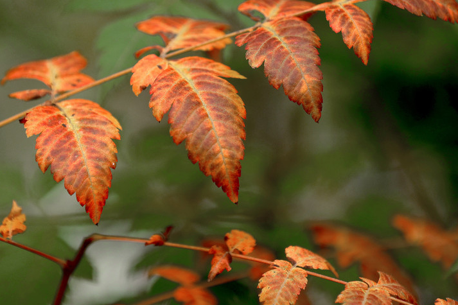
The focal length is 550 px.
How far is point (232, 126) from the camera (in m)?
0.175
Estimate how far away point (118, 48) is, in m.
0.254
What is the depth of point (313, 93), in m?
0.176
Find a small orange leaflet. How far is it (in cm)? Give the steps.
Pixel: (76, 148)
Opposite edges: (54, 104), (101, 214)
Size in pixels = sqrt((101 - 54)^2 + (214 - 104)^2) = 120 px
Real size ≈ 3.9 cm
Depth = focal length * real size / size in pixels = 550 * 3.9 / 120 = 17.9 cm
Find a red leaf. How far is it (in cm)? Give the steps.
Pixel: (203, 116)
Opposite edges: (178, 60), (237, 201)
Size in pixels = sqrt((237 - 178)^2 + (201 - 60)^2) = 153 px
Real size ≈ 4.9 cm
Depth = focal length * real size / size in pixels = 550 * 4.9 / 153 = 17.6 cm
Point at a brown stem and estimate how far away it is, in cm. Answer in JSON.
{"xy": [59, 298], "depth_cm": 19.6}
